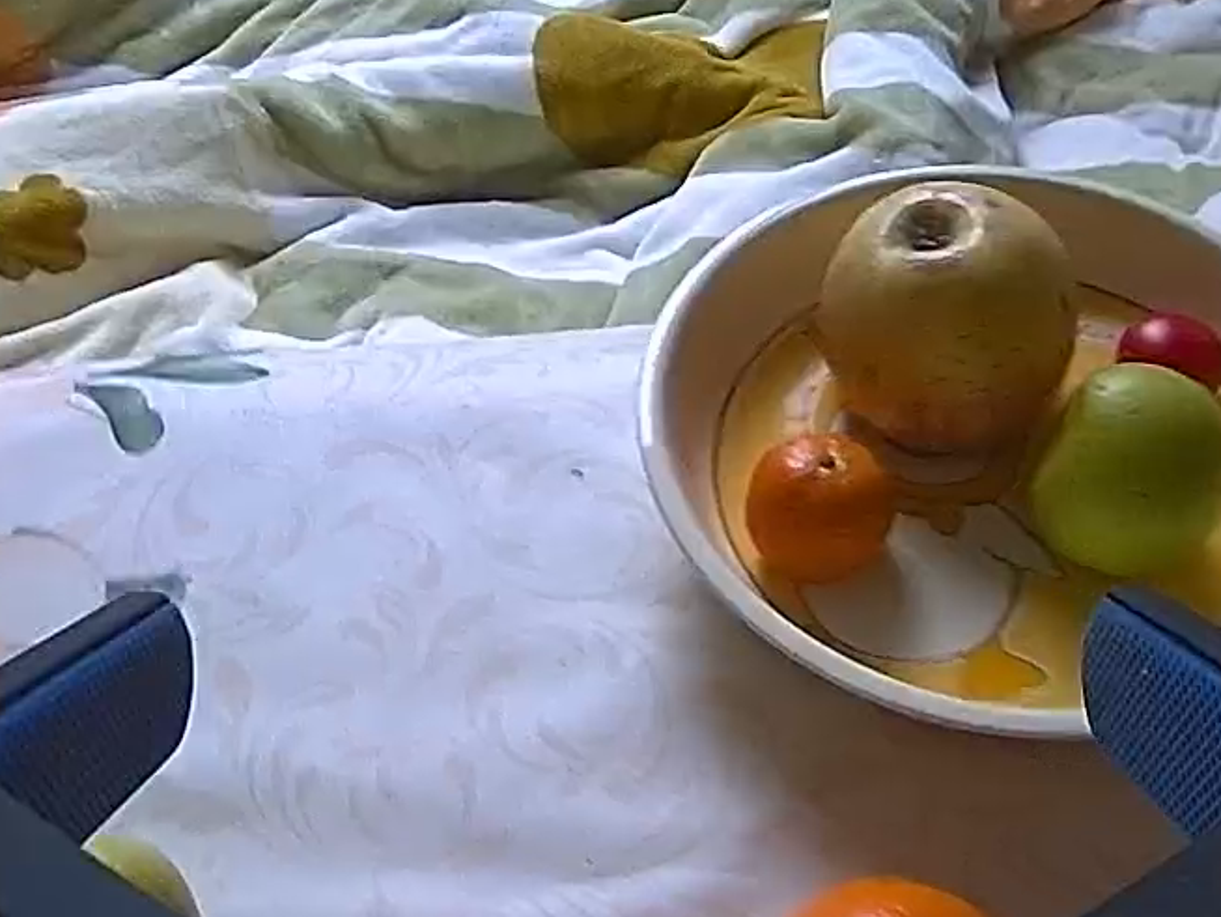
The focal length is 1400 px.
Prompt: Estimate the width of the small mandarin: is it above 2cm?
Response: yes

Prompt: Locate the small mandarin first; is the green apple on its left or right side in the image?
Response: right

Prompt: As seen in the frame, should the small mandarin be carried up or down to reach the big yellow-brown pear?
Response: up

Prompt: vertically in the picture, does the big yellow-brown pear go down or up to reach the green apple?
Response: down

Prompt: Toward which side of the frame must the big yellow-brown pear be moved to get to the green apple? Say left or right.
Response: right

